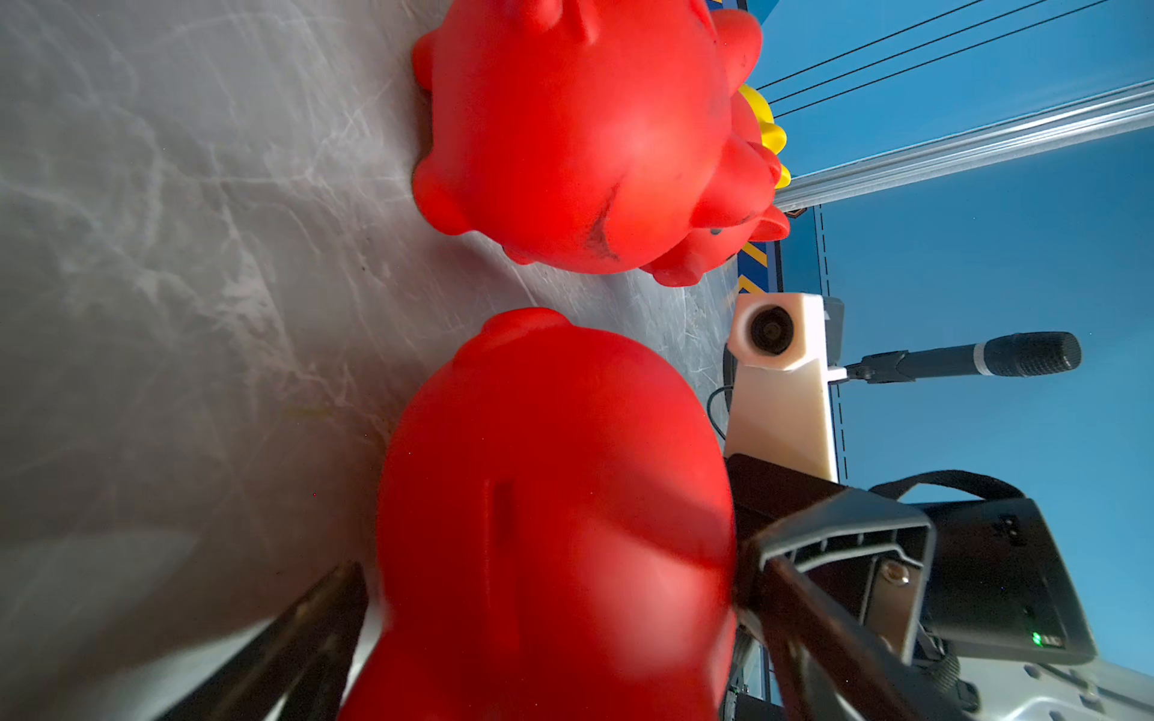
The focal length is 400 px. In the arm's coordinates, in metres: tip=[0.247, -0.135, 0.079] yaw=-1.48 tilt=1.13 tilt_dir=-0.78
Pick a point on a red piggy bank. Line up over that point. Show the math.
Red piggy bank: pixel (555, 521)
Spot straight below the gripper: (383, 539)
Gap right in the picture ≈ -0.017 m (measured parallel to the ground, though from here the point appears right of the landing spot)
Gap up in the picture ≈ 0.018 m
Picture right, in the arm's axes = (cos(yaw), sin(yaw)) = (cos(-1.48), sin(-1.48)) = (0.091, -0.996)
Picture up, in the arm's axes = (-sin(yaw), cos(yaw)) = (0.996, 0.091)
Move = gap right * picture right + gap up * picture up = -0.017 * (0.091, -0.996) + 0.018 * (0.996, 0.091) = (0.016, 0.019) m
Goal = tip + move = (0.247, -0.135) + (0.016, 0.019) = (0.263, -0.116) m
Length of the move = sqrt(0.016^2 + 0.019^2) = 0.025 m
Lined up before the move (within 0.02 m)? 0.025 >= 0.02, so no
